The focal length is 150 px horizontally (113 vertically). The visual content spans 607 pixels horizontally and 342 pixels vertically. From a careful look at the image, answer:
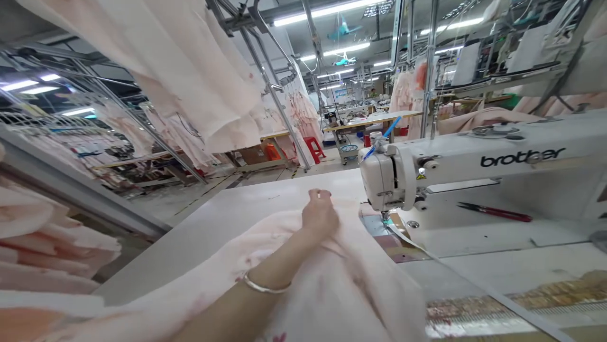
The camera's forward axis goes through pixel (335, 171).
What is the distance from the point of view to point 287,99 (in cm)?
219.1

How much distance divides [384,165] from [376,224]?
0.700 ft

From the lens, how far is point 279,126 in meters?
2.232

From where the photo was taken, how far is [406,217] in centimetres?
32.9

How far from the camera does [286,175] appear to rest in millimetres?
2361

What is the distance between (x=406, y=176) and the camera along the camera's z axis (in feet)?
0.534

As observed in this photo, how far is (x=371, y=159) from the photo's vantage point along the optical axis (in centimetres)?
20.3

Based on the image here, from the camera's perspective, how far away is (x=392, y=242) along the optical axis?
11.08 inches

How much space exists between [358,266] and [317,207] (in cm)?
13.0

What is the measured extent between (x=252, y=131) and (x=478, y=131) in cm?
48.9

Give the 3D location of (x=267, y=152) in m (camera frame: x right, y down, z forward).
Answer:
(-1.246, -0.452, 2.762)

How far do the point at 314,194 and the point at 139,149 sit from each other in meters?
3.412

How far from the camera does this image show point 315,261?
0.263 meters

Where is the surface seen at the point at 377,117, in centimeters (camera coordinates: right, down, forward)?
(93.6, -159.3, 339.1)

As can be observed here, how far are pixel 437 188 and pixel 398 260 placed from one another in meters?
0.265

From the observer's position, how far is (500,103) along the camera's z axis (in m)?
2.000

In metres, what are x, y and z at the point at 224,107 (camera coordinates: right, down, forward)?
(-0.233, -0.177, 0.315)

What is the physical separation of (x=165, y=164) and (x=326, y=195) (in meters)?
3.162
